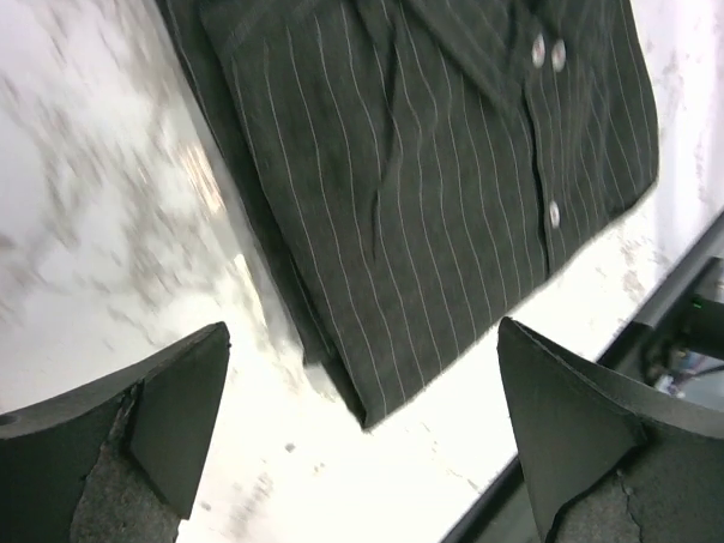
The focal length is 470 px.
I want to know how far the spot at (305, 237) is from the camera. approx. 17.3 cm
For the spot at (536, 119) and the spot at (96, 246), whose distance to the camera is larger? the spot at (536, 119)
Which lies at a shorter distance from the camera: the spot at (204, 447) or the spot at (488, 53)? the spot at (204, 447)
Which is nearer in depth, the spot at (382, 442) or the spot at (577, 405)? the spot at (577, 405)
Not the pixel distance, the real one: how far is the spot at (577, 405) from the spot at (96, 246)? approx. 15.1 cm
The spot at (488, 53) to the spot at (382, 442), how far? approx. 20.9 cm
